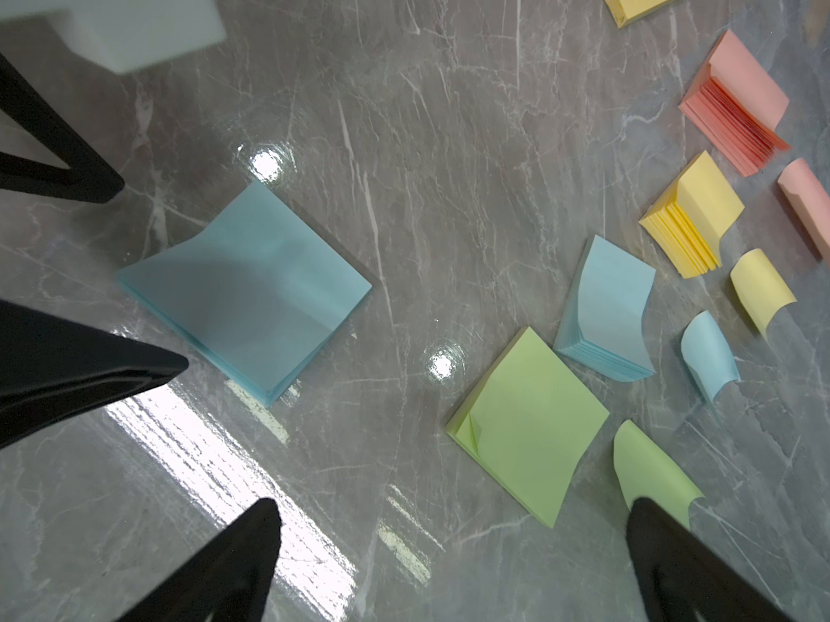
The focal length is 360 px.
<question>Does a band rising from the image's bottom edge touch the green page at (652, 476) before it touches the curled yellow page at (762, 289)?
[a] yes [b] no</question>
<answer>[a] yes</answer>
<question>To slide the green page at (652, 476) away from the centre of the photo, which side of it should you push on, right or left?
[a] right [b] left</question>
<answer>[b] left</answer>
